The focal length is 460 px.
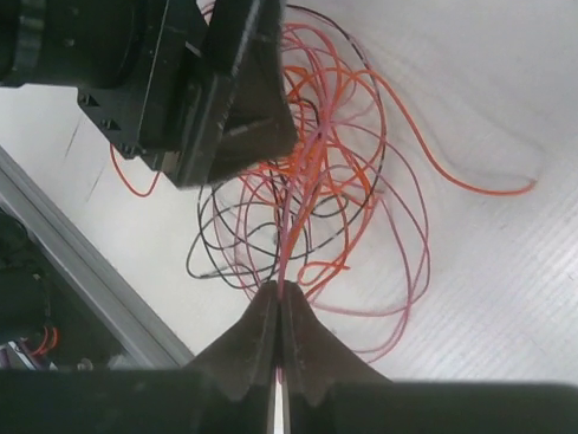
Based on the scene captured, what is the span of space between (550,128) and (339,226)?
0.121 metres

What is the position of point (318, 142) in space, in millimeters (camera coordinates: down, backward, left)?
(-45, -281, -18)

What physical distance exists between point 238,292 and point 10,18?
0.224 metres

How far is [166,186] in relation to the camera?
33.8 cm

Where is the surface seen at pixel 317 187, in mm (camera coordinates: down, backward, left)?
(-18, -284, -17)

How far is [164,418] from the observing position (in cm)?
3.0

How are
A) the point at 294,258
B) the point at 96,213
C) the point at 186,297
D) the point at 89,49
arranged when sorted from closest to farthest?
the point at 89,49 → the point at 294,258 → the point at 186,297 → the point at 96,213

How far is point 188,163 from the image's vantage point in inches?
7.01

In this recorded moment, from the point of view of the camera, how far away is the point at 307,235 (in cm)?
29.1

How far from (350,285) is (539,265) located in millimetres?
103

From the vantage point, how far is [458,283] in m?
0.255

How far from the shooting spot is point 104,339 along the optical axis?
1.219 ft

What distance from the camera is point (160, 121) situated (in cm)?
17.0

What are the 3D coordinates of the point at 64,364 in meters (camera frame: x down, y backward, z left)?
(0.131, -0.397, 0.200)

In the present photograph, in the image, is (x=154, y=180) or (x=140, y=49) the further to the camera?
(x=154, y=180)

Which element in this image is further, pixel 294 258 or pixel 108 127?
pixel 294 258

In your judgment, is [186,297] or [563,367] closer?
[563,367]

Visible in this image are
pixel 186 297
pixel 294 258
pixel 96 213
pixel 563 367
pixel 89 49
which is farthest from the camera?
pixel 96 213

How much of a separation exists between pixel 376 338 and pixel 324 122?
13.4 cm

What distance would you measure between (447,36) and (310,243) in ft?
0.454

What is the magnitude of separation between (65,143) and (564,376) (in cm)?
38.6

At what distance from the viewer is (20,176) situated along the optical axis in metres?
0.412

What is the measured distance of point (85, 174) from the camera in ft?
1.225
